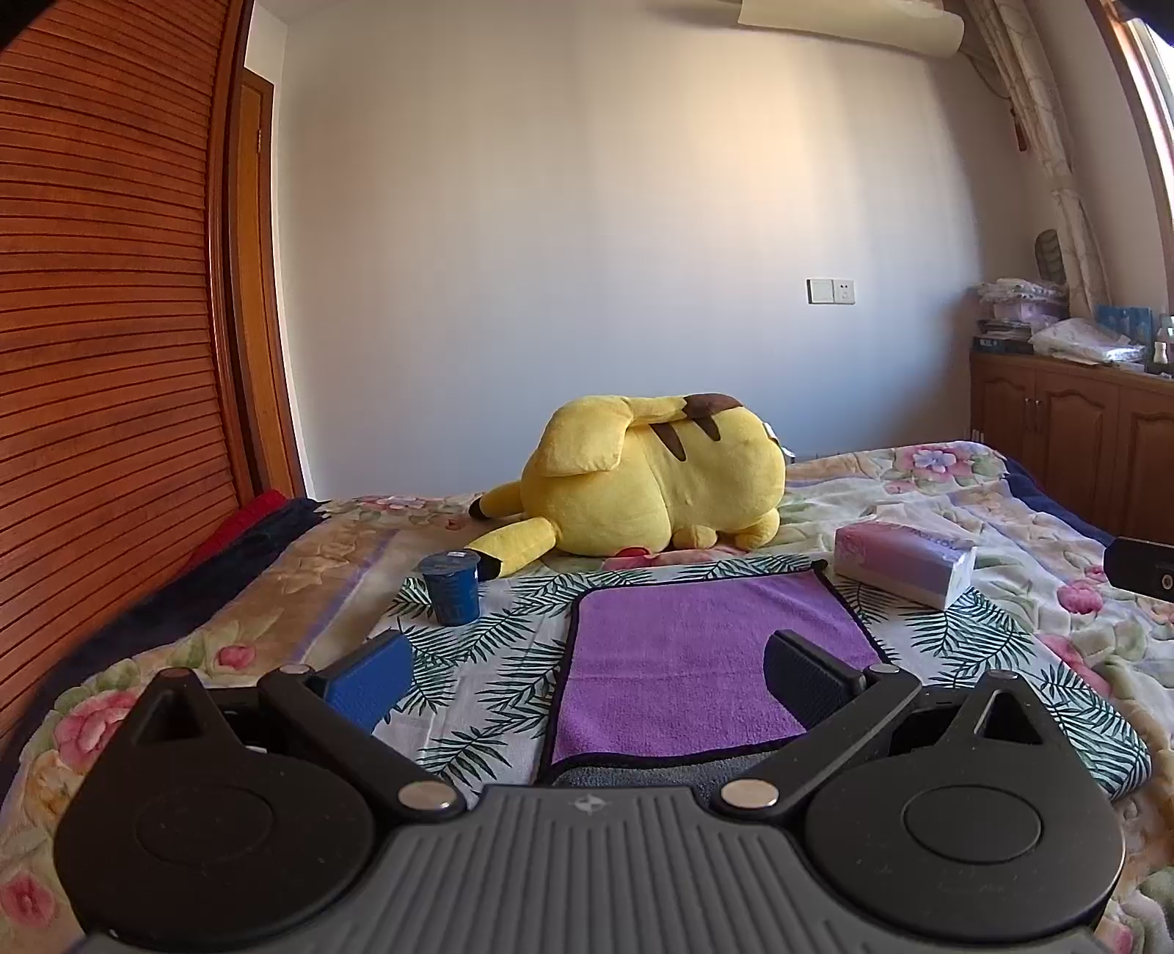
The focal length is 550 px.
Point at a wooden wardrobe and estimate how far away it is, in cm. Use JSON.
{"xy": [124, 461], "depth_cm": 54.1}
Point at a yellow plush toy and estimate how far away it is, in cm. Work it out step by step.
Pixel: (617, 475)
Edges: (614, 396), (631, 547)
Size in pixels = √((631 − 614)² + (547 − 396)²) = 152 px
True size ≈ 21.6 cm
Distance from the camera = focal length × true size ÷ size in pixels = 550 × 21.6 ÷ 152 = 78.2 cm
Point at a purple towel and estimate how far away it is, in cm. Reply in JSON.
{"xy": [662, 677], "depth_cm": 44.3}
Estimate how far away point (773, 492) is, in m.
0.76
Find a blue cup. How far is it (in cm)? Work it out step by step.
Pixel: (450, 574)
Edges: (448, 551), (448, 625)
Size in pixels = 625 − 551 = 74 px
True size ≈ 8.1 cm
Distance from the camera = focal length × true size ÷ size in pixels = 550 × 8.1 ÷ 74 = 60.2 cm
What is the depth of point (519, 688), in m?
0.45
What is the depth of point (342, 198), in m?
1.56
